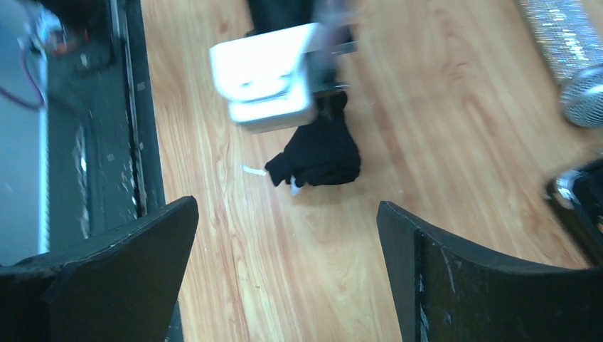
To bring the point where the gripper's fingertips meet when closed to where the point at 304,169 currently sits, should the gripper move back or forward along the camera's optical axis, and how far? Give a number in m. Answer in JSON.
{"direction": "forward", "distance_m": 0.130}

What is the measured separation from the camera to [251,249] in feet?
1.058

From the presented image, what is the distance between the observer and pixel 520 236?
281mm

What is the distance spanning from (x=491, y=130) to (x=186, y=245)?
314 mm

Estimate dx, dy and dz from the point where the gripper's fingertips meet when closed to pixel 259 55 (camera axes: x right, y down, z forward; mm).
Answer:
(-13, -74, 2)

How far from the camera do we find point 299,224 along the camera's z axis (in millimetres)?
321

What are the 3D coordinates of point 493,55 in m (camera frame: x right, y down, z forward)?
(0.215, -0.125, 0.334)

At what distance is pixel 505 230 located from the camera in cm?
28.5

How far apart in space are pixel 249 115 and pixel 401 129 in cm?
22.6

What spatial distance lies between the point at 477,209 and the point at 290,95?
0.794 ft

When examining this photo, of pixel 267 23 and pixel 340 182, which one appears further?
pixel 340 182

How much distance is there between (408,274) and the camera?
106 millimetres

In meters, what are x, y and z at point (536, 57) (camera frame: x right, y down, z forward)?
(0.256, -0.120, 0.324)

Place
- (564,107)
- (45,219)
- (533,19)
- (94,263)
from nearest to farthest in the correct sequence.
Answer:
(94,263)
(564,107)
(533,19)
(45,219)

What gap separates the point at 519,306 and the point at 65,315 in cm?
9.2

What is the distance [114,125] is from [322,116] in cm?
28.6

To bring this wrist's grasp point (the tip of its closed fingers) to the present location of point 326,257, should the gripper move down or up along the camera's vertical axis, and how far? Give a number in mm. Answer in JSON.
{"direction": "down", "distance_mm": 71}

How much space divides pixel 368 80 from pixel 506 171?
0.563ft

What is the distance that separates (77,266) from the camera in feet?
0.231

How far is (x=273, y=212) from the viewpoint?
1.081 ft

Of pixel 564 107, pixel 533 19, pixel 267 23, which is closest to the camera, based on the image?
pixel 267 23

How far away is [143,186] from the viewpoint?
37.5 centimetres

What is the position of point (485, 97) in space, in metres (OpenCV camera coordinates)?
(0.199, -0.076, 0.323)

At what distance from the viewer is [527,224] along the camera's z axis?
11.13 inches

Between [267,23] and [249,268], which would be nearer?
[267,23]

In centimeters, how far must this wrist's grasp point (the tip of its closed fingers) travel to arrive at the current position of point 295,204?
18.0

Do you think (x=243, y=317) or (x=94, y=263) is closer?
(x=94, y=263)
